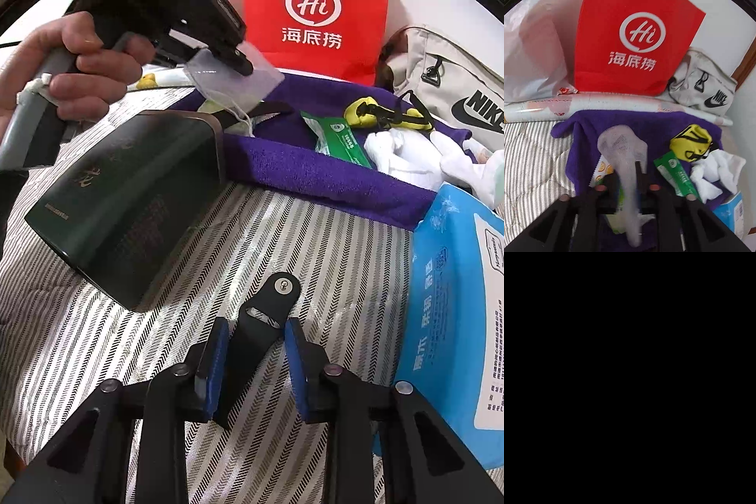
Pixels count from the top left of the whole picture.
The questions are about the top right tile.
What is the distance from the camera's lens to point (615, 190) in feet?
0.242

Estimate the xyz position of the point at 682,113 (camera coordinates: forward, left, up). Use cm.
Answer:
(24.0, -11.4, 2.8)

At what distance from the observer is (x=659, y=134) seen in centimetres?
23.0

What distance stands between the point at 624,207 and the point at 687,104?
0.308 m

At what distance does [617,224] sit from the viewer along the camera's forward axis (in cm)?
9.9

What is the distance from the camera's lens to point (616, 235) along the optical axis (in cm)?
9.4

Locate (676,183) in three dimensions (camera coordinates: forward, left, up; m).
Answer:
(0.173, -0.080, -0.095)

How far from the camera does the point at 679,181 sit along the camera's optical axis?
0.177m

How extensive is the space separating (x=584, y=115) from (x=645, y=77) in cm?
16.1

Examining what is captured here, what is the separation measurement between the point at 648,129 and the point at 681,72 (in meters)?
0.197

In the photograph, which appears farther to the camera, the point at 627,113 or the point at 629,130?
the point at 627,113

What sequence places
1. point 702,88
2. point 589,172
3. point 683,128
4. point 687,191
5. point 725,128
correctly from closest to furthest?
point 589,172 < point 687,191 < point 683,128 < point 702,88 < point 725,128

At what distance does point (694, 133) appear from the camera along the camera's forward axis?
0.242 metres

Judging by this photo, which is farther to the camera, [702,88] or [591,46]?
[702,88]

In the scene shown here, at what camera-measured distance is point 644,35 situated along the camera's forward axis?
0.167 metres

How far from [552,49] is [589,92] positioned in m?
0.134

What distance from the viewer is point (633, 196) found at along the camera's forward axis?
105mm
